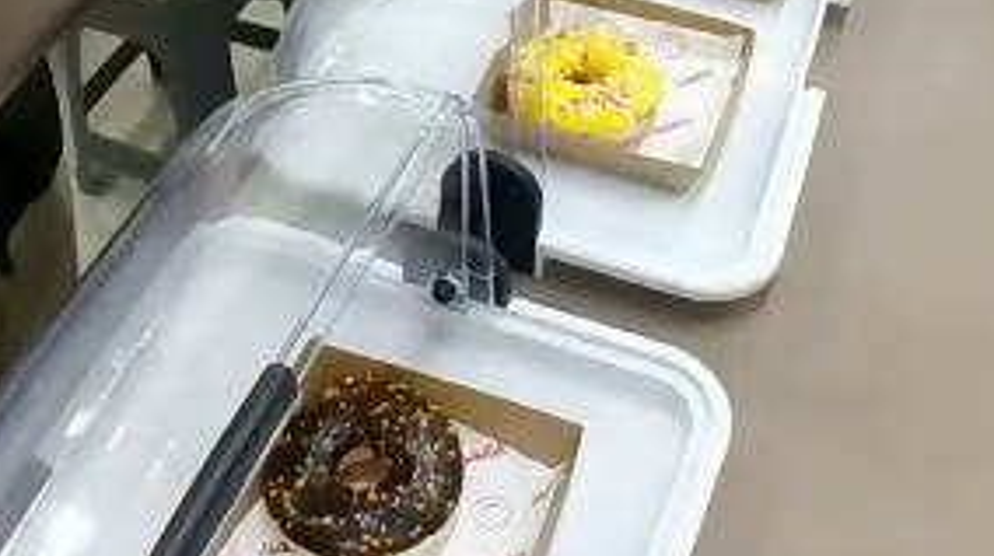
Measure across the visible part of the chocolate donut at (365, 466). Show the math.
True size ~ 9.0 cm
Edges: (293, 544), (431, 406)
Size in pixels = sqrt((431 - 293)**2 + (544 - 406)**2) = 195 px
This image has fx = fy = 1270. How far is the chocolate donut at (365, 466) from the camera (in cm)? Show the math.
Distance from the camera = focal length * true size / size in pixels = 1270 * 9.0 / 195 = 58.6 cm
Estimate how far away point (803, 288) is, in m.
0.68
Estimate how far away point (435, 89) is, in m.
0.52
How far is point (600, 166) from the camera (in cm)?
70.8
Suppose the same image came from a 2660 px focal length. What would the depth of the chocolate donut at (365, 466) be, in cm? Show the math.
Distance from the camera = focal length * true size / size in pixels = 2660 * 9.0 / 195 = 122.8 cm
